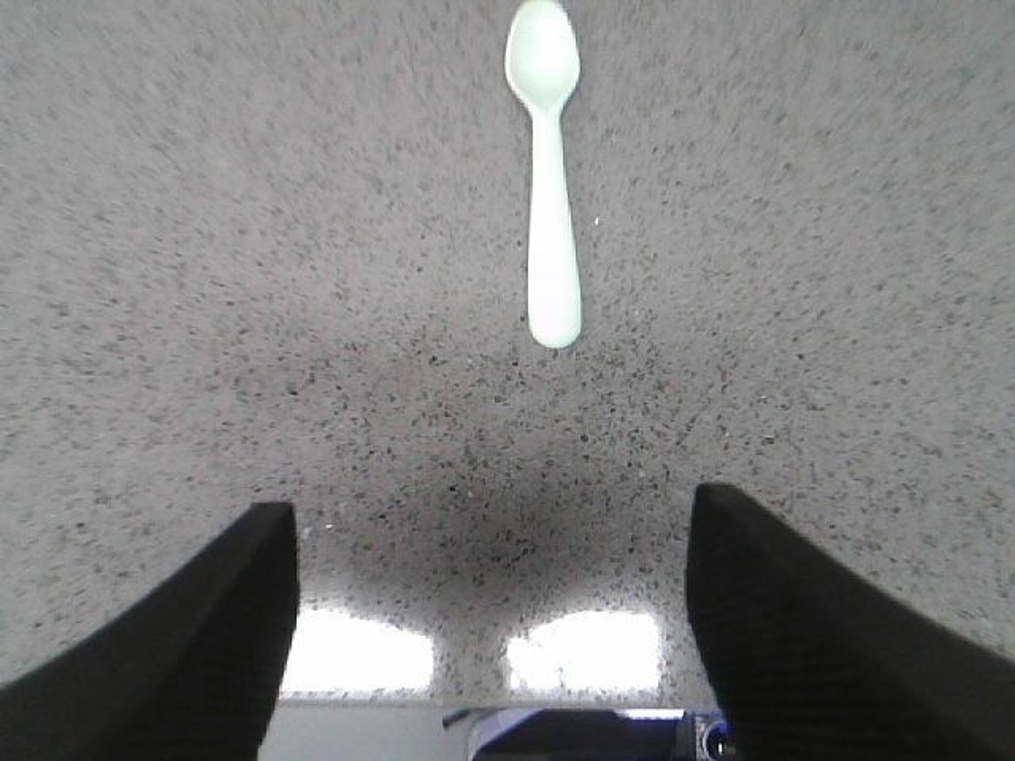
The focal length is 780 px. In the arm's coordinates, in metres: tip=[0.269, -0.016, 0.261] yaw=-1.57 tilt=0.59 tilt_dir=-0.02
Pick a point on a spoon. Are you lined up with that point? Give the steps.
Spoon: pixel (541, 59)
Where the gripper would land: (475, 525)
Offset right in the picture ≈ 0.027 m
Offset up in the picture ≈ 0.197 m
Picture right, in the arm's axes = (cos(yaw), sin(yaw)) = (cos(-1.57), sin(-1.57)) = (0.001, -1.000)
Picture up, in the arm's axes = (-sin(yaw), cos(yaw)) = (1.000, 0.001)
Move = offset right · picture right + offset up · picture up = 0.027 · (0.001, -1.000) + 0.197 · (1.000, 0.001) = (0.197, -0.027) m
Goal = tip + move = (0.269, -0.016) + (0.197, -0.027) = (0.466, -0.043) m
Length of the move = √(0.197² + (-0.027)²) = 0.199 m
Lined up (within 0.02 m)? 0.199 ≥ 0.02, so no
